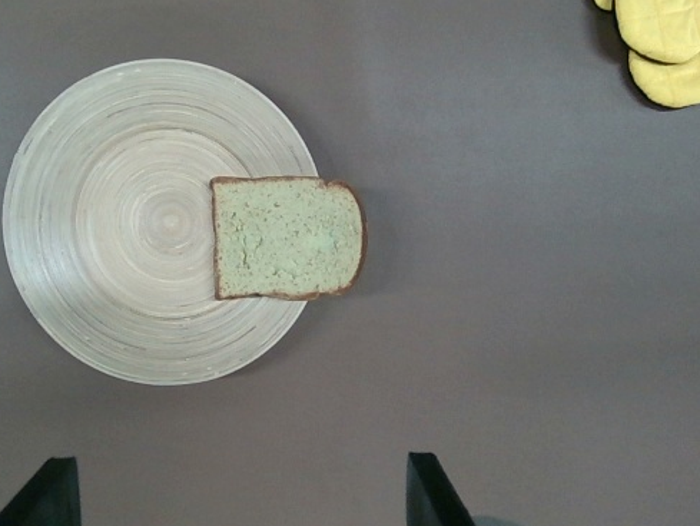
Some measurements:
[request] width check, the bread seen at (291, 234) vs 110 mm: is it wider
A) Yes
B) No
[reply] A
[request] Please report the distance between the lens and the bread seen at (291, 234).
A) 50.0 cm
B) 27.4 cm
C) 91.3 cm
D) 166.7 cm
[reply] A
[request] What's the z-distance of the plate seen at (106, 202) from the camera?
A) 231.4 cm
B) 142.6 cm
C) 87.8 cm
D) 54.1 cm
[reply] D
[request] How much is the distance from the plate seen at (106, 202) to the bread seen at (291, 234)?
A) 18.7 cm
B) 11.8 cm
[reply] A
